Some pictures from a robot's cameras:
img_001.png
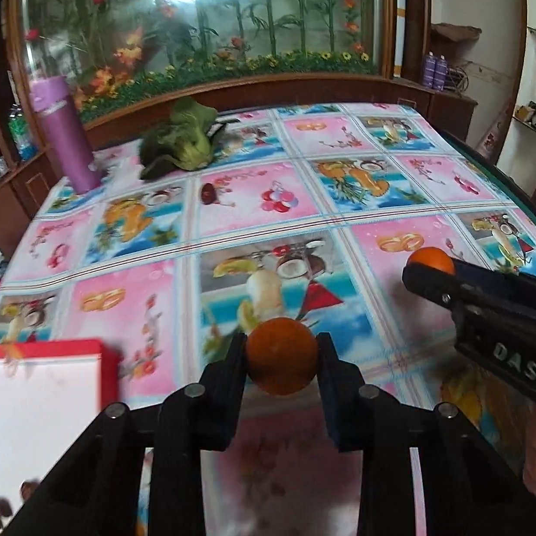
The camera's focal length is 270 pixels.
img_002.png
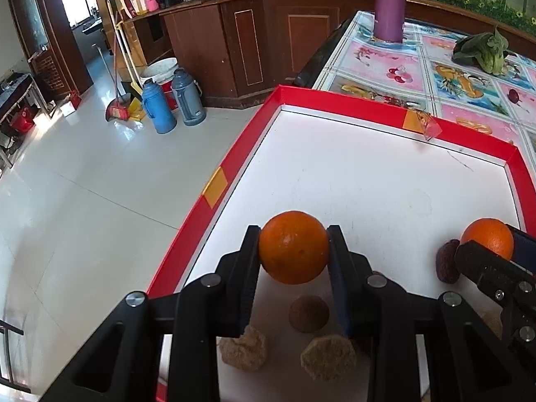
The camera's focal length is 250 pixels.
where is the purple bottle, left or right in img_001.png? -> left
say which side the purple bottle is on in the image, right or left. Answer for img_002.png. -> right
